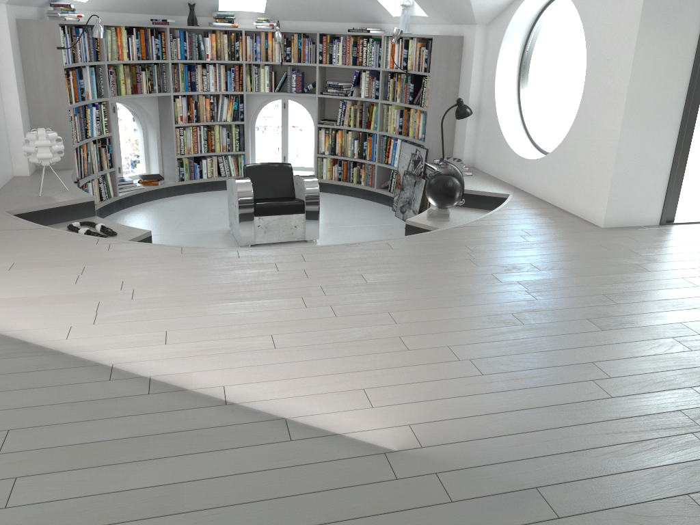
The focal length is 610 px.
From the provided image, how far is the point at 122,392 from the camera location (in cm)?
233

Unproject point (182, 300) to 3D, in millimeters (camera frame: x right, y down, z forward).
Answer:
(-867, 291, 3145)

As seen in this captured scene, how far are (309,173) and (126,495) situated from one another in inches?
271

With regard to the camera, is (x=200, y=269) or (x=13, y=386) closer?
(x=13, y=386)

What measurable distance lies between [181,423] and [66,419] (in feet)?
1.35

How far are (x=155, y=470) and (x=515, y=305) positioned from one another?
2023mm

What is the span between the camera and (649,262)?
12.9 feet

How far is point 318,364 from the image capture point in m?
2.58

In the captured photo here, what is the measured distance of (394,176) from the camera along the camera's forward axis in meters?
7.47

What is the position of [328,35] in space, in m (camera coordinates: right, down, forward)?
(-0.27, -2.61, 7.55)

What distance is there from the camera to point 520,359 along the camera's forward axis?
8.80 ft

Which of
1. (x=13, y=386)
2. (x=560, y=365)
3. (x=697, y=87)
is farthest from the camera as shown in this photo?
(x=697, y=87)

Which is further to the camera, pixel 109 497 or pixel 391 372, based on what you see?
pixel 391 372

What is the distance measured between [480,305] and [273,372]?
4.09ft

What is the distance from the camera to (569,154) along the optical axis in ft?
16.5

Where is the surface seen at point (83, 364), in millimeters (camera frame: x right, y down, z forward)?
(-1108, 498, 2522)

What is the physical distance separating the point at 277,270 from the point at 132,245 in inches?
40.7

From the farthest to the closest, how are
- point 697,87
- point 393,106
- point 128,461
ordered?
1. point 393,106
2. point 697,87
3. point 128,461

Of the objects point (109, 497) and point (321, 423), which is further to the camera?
point (321, 423)

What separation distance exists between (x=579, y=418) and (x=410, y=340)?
816 millimetres

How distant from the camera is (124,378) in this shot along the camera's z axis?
243 cm

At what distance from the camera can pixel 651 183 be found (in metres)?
4.64

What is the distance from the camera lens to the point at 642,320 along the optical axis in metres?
3.12
